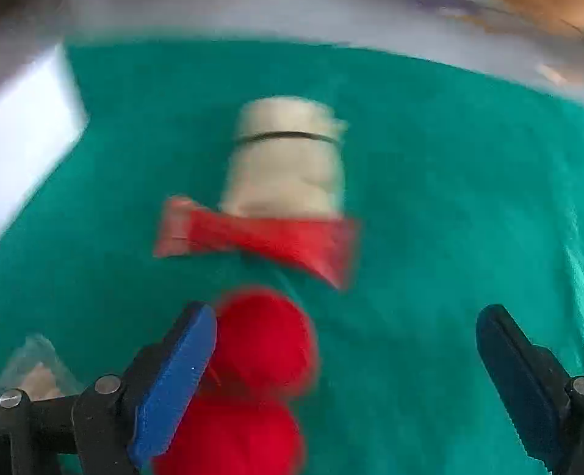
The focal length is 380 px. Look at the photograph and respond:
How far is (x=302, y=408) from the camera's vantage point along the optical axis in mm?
183

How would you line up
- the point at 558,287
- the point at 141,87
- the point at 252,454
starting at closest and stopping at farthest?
the point at 252,454 → the point at 558,287 → the point at 141,87

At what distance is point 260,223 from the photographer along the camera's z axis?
22.9cm

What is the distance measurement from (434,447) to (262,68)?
1.272ft

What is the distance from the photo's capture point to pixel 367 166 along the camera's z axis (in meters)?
0.285

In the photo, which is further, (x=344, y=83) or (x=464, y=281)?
(x=344, y=83)

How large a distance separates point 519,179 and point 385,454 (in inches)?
9.37

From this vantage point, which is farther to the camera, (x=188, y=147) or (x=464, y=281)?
(x=188, y=147)

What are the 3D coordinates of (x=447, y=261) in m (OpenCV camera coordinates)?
(0.100, 0.017, 0.229)

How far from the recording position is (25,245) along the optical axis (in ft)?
0.847

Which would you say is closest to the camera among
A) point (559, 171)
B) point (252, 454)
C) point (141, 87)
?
point (252, 454)

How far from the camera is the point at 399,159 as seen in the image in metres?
0.288

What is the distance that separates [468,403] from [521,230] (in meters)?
0.136

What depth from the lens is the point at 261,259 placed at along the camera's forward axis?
24.1 cm

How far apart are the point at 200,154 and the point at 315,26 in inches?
67.50

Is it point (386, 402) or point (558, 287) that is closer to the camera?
point (386, 402)

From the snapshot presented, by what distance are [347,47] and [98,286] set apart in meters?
0.372

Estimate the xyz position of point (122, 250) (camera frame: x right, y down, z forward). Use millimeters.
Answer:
(-122, 11, 251)

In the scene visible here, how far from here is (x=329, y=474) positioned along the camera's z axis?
0.527 ft

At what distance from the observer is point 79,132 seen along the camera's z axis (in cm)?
34.1

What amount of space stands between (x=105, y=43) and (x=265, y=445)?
1.969 feet

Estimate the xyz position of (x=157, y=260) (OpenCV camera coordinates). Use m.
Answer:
(-0.092, 0.017, 0.244)

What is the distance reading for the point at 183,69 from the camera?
0.400m
